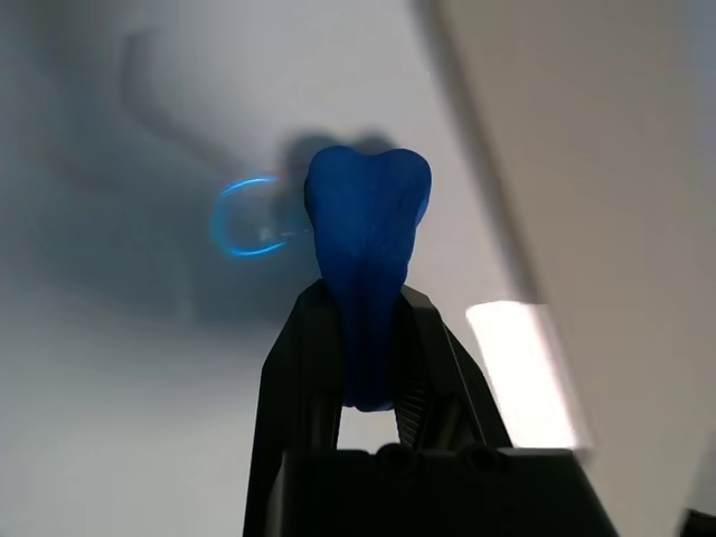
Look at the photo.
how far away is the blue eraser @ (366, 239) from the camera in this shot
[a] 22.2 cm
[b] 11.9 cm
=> b
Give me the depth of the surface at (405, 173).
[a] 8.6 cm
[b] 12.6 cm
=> b
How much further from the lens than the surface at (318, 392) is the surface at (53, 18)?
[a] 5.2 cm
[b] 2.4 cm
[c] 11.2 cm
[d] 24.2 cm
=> a
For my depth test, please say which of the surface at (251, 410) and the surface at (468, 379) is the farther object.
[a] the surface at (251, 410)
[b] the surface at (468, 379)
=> a
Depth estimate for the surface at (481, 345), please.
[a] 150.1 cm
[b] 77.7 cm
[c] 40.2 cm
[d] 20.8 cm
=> d
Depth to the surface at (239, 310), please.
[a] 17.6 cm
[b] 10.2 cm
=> a
